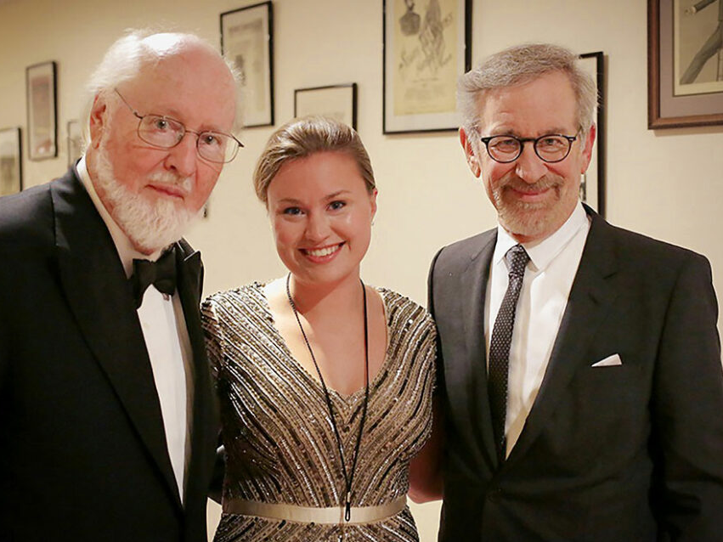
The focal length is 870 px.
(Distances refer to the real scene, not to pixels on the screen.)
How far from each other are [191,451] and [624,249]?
994mm

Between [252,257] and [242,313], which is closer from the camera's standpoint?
[242,313]

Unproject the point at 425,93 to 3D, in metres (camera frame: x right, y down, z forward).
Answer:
(0.26, -0.72, 3.52)

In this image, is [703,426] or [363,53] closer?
[703,426]

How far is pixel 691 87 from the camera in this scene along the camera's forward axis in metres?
2.67

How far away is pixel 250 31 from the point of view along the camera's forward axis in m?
4.36

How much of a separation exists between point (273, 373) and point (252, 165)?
8.79 feet

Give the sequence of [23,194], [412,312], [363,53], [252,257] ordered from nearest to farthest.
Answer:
[23,194] → [412,312] → [363,53] → [252,257]

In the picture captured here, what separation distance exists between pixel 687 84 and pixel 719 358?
120cm

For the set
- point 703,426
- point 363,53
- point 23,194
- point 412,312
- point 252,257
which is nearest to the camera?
point 23,194

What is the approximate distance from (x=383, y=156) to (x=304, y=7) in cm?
90

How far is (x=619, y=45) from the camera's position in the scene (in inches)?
113

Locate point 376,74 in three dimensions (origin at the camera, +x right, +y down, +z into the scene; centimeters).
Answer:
(7, -85, 374)

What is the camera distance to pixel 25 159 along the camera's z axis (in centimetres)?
639

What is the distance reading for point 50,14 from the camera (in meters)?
5.99

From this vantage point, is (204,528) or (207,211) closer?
(204,528)

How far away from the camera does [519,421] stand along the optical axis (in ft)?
6.05

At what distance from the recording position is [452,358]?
199cm

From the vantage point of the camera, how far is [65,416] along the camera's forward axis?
1.39 metres

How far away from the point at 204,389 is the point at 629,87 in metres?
1.86

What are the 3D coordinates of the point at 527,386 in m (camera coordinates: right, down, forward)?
(0.35, 0.24, 1.85)

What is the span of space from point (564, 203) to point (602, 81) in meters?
1.17

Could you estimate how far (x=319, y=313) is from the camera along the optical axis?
2.01 meters
